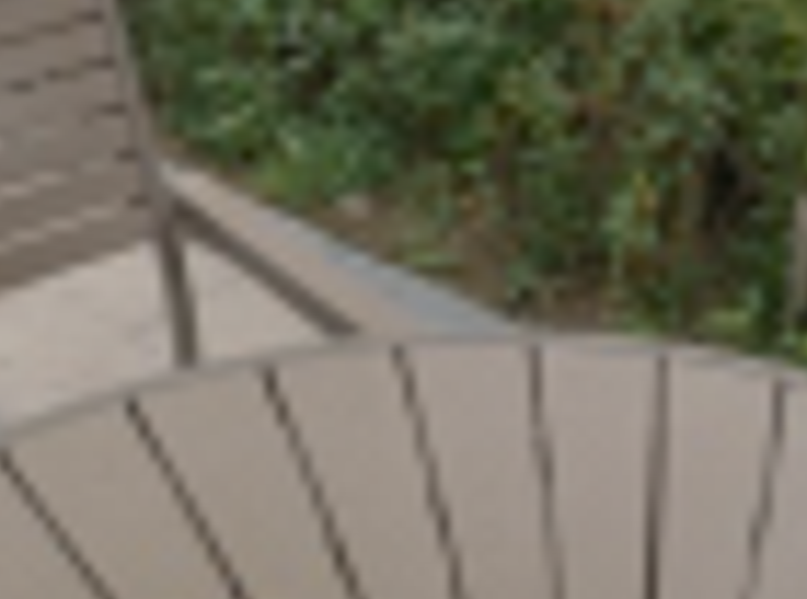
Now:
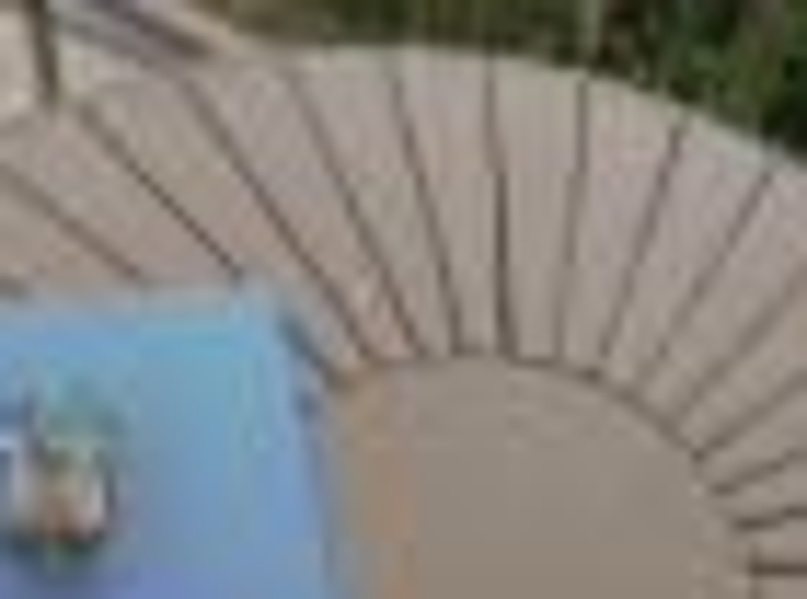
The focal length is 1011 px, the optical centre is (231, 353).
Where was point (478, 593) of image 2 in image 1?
out of view
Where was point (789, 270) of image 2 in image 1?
out of view
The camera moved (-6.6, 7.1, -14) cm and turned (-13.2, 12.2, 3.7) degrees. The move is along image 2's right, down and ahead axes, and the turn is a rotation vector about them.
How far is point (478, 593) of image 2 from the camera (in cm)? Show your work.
Match in image 1: out of view, so can't triangulate
Estimated depth ~ 42.0 cm
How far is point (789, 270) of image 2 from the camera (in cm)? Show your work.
Match in image 1: out of view, so can't triangulate
Estimated depth ~ 55.7 cm
